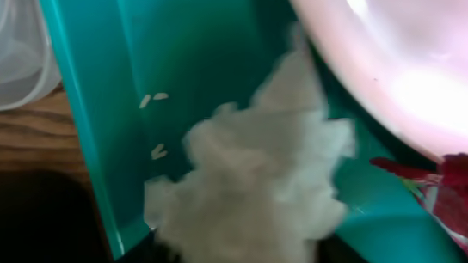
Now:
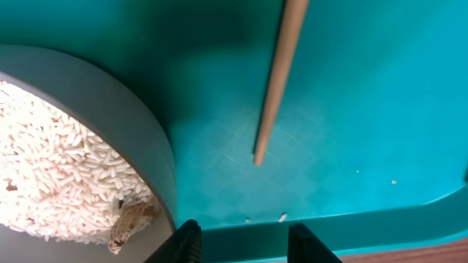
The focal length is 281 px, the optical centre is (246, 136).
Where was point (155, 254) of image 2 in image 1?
on the gripper
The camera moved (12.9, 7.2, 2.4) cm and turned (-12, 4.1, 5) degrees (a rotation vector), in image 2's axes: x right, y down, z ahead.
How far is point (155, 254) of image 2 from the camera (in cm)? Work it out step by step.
Same point in image 1: it moves with the camera, so can't triangulate
Depth: about 6.8 cm
